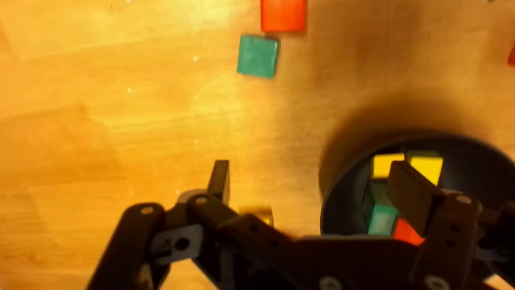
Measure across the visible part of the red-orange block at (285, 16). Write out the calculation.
True span ≈ 3.8 cm
Edge pixels: (260, 16), (306, 16)
Span in the image = 306 − 260 = 46 px
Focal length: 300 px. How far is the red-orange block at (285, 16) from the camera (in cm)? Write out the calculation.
Distance = focal length × true span / span in the image = 300 × 3.8 / 46 = 24.8 cm
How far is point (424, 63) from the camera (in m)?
0.27
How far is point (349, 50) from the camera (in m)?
0.27
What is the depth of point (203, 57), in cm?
29.3
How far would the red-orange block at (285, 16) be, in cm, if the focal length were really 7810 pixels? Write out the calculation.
Distance = focal length × true span / span in the image = 7810 × 3.8 / 46 = 645.2 cm
